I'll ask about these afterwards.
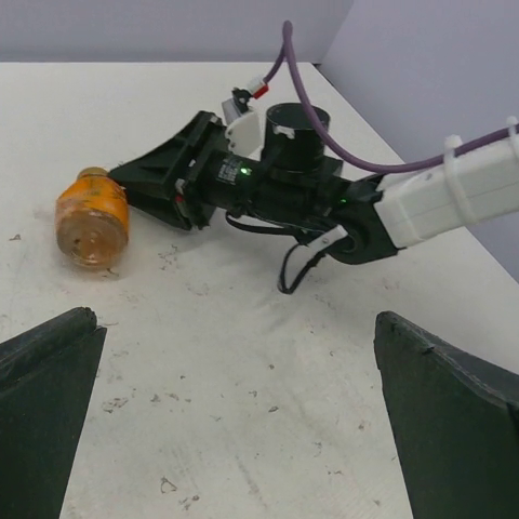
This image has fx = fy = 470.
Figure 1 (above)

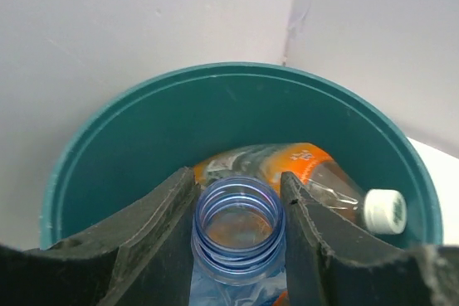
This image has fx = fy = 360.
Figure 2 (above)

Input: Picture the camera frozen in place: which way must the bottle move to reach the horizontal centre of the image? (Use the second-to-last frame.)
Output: Right.
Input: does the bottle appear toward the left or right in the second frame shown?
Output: Right.
